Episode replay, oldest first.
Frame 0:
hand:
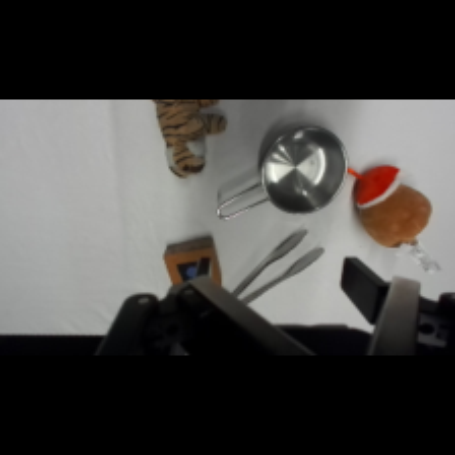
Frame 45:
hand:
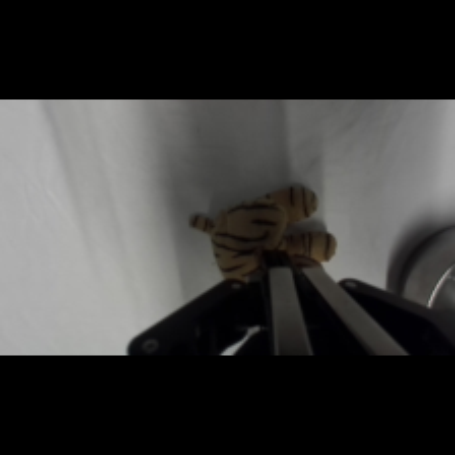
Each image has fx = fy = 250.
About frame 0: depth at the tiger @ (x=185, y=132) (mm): 340
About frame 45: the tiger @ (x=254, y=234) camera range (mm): 168
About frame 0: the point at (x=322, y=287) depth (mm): 529
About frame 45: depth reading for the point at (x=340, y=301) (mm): 92
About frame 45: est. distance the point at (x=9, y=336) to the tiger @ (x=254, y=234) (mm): 268
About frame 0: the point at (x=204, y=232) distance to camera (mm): 467
